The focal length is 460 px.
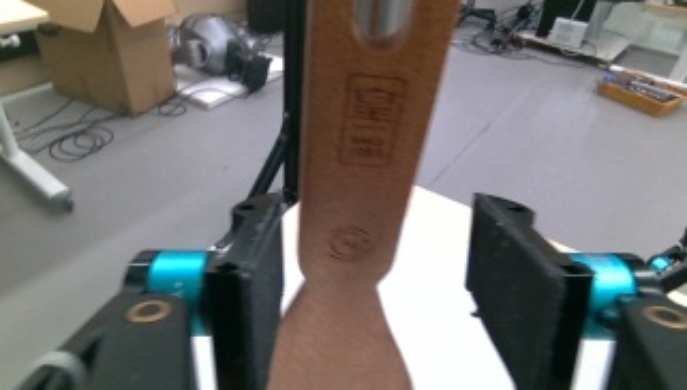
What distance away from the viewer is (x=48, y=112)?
2081 mm

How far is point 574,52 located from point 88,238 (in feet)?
10.49

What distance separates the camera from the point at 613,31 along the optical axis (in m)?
3.71

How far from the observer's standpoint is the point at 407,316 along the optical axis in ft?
1.64

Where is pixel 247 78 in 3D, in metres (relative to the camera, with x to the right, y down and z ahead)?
(-0.491, -0.589, 2.349)

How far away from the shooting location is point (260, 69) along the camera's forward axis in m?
2.33

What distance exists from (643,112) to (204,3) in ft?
8.75

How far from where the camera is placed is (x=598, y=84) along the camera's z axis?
9.267 feet

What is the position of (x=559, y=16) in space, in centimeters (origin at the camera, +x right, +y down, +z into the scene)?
(148.3, -122.9, 325.3)

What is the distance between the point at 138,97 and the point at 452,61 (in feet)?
6.51

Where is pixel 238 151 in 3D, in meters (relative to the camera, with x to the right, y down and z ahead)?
(-0.443, -0.183, 1.943)

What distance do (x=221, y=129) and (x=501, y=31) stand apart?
242.8 centimetres

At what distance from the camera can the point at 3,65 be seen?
210.3 cm

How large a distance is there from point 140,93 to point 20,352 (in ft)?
4.29

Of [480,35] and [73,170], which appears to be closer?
[73,170]

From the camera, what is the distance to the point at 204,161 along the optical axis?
1.85 meters

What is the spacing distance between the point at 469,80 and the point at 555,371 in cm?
293.0

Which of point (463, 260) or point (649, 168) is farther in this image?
point (649, 168)

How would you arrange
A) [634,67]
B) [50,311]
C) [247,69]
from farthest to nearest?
[634,67], [247,69], [50,311]

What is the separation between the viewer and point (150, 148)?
189.6cm

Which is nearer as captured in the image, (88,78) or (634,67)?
(88,78)

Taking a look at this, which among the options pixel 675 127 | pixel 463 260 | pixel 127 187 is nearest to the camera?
pixel 463 260

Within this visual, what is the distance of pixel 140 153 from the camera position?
73.20 inches
